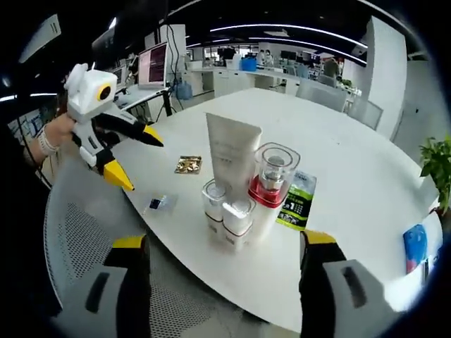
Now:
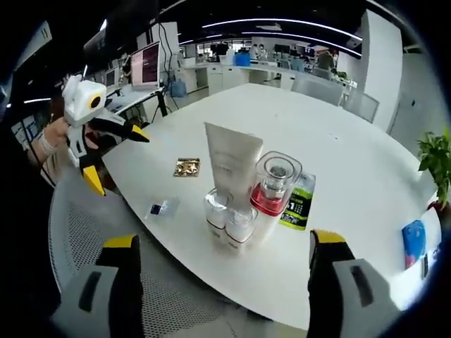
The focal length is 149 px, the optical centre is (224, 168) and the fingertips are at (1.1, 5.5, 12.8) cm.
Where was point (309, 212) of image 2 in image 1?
[309, 213]
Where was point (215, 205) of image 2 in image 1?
[214, 197]
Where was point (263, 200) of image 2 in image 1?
[262, 191]
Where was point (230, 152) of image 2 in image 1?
[229, 142]
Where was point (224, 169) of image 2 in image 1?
[223, 160]
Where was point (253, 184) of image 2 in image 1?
[251, 175]
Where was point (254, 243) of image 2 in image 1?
[252, 239]
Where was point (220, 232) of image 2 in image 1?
[217, 225]
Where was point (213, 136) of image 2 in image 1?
[213, 127]
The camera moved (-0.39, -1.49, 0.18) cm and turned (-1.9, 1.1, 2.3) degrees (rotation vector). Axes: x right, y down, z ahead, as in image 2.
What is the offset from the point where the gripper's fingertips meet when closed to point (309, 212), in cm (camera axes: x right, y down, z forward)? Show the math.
Same point in image 1: (309, 213)
Lens distortion: too large to triangulate
Depth by eye ~ 25.3 cm
Right of the camera ~ 17.1 cm
Down from the camera ~ 8.9 cm
From the fingertips = (right, down, depth) - fingertips = (17.1, 8.9, 25.3) - (1.1, 5.5, 12.8) = (16.0, 3.4, 12.5) cm
Between the fingers? no
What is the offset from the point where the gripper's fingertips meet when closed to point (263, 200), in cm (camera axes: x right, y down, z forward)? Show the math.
Same point in image 1: (262, 191)
Lens distortion: small
With the camera's turn undone = (262, 191) rotated by (1.9, -1.1, -2.3) degrees = (260, 184)
Shift in y = 184 - 200 = -16 px
Pixels from centre = 184 - 168 = 16 px
Depth = (focal length * move down - pixels from centre * move ahead) / shift = (149 * (-1.49) - 16 * 0.18) / (-16) = (-222.01 - 2.88) / (-16) = -224.89 / (-16) = 14.1 cm
Right of the camera ~ 3.9 cm
Down from the camera ~ 3.2 cm
From the fingertips = (right, down, depth) - fingertips = (3.9, 3.2, 14.1) - (1.1, 5.5, 12.8) = (2.8, -2.3, 1.3) cm
Between the fingers? no
